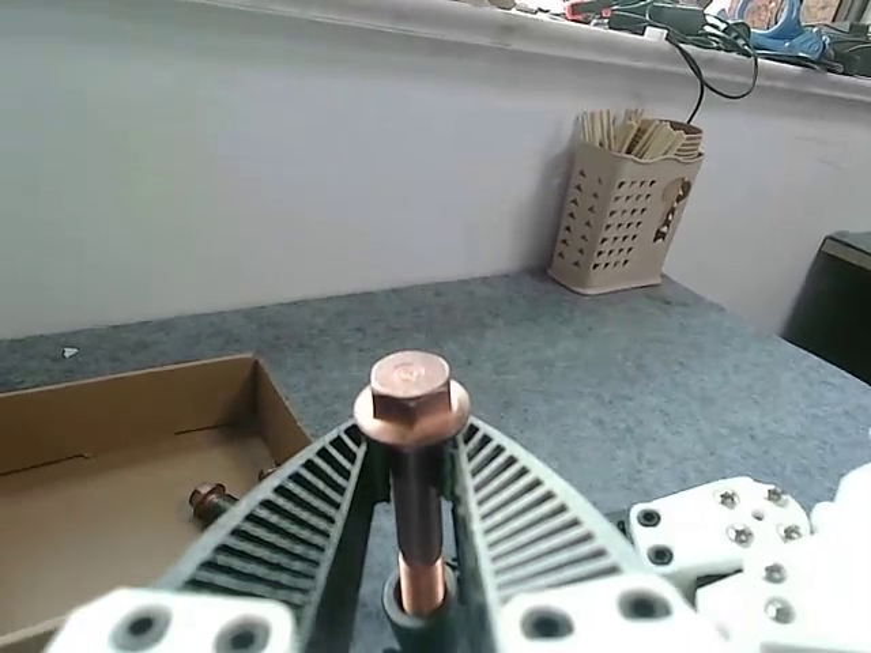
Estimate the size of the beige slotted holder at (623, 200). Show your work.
Real span ≈ 15.2 cm
Edges: (608, 292), (638, 159)
Span in the image = √((638 - 608)² + (292 - 159)²) = 136 px
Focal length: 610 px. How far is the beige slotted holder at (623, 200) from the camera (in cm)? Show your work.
Distance from the camera = focal length × real span / span in the image = 610 × 15.2 / 136 = 68.2 cm
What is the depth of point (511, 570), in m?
0.08
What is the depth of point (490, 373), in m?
0.52
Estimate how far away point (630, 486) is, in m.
0.42
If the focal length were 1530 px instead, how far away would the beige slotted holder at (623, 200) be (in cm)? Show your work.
Distance from the camera = focal length × real span / span in the image = 1530 × 15.2 / 136 = 171.0 cm
